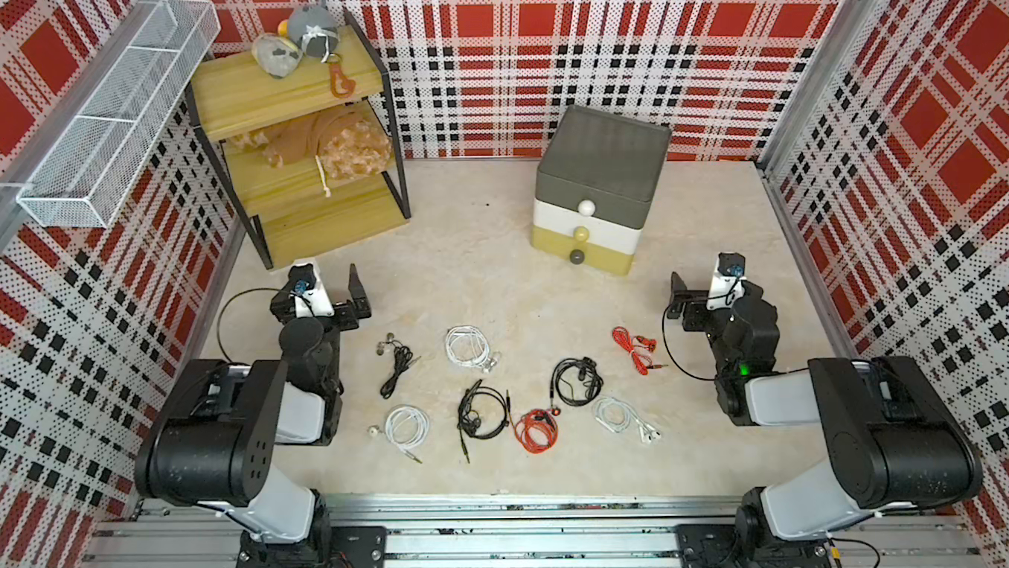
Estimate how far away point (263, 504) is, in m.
0.53
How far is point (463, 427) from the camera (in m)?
0.86
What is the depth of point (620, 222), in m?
0.94
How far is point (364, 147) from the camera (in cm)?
90.0
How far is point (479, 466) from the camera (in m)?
0.83
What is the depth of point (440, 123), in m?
1.22
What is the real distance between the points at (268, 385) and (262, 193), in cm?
52.8
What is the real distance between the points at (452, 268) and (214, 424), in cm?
61.0
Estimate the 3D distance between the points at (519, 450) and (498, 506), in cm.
8.4
